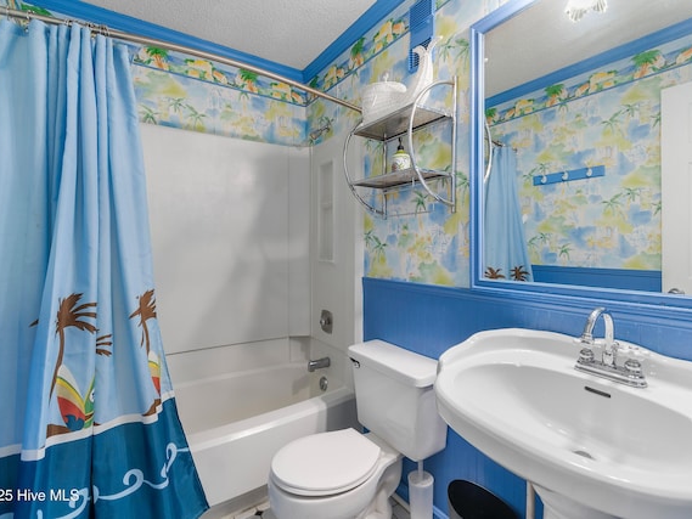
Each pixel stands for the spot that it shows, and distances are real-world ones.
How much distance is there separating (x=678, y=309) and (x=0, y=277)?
1.84m

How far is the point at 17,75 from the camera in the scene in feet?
3.54

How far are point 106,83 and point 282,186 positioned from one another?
1.11m

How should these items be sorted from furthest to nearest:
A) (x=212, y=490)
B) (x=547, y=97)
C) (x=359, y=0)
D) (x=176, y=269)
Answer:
(x=176, y=269) → (x=359, y=0) → (x=212, y=490) → (x=547, y=97)

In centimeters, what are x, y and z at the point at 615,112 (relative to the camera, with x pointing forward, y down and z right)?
(88, -41, 75)

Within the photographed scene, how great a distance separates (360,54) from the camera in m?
1.75

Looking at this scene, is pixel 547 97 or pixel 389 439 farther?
pixel 389 439

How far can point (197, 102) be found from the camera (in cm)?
202

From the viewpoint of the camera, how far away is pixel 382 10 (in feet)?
5.11

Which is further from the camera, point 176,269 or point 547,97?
point 176,269

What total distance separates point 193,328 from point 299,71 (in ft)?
5.99

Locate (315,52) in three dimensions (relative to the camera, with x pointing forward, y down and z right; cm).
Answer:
(202, -128, -19)

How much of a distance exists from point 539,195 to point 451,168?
326mm

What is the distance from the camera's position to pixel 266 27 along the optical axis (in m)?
1.78

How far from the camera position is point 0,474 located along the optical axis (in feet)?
3.27

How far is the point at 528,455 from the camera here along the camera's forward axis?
0.53 m

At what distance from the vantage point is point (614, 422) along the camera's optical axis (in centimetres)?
73

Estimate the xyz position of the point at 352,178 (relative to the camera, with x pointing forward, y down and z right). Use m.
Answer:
(1.73, -0.43, 0.04)

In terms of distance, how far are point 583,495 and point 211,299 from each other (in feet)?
6.23

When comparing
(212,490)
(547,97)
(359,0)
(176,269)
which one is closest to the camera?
(547,97)

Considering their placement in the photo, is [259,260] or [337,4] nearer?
[337,4]

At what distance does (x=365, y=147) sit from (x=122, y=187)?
1.09 metres

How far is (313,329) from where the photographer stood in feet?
6.99
